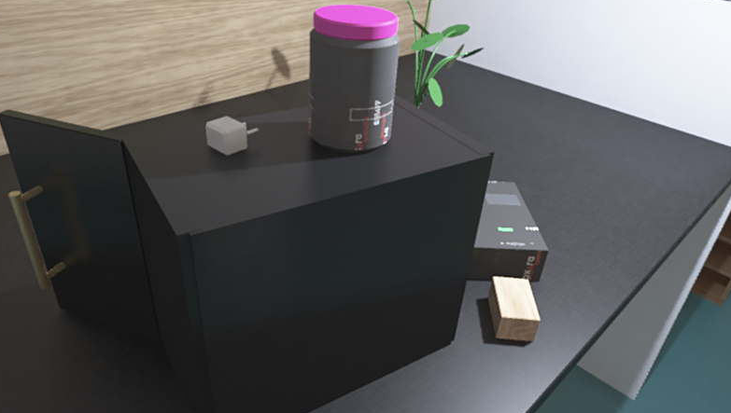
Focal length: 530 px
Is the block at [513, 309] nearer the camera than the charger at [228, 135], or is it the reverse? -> charger
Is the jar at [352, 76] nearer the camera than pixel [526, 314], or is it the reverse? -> jar at [352, 76]
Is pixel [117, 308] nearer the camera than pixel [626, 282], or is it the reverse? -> pixel [117, 308]
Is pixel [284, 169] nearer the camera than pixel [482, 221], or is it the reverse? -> pixel [284, 169]
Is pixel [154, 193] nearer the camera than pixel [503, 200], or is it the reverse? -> pixel [154, 193]
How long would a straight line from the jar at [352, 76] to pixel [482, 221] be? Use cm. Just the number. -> 42.7
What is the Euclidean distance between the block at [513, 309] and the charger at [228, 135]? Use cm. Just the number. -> 43.0
